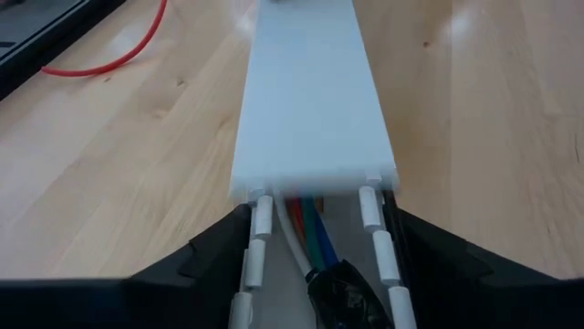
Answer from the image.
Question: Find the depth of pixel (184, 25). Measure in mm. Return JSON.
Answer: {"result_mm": 275}

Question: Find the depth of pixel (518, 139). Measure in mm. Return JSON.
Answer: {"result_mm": 143}

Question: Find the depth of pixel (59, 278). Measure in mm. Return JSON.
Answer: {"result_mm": 139}

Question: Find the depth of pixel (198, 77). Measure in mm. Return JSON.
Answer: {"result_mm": 220}

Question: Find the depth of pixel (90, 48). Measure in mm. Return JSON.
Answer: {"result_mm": 280}

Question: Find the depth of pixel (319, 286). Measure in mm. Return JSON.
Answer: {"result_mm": 106}

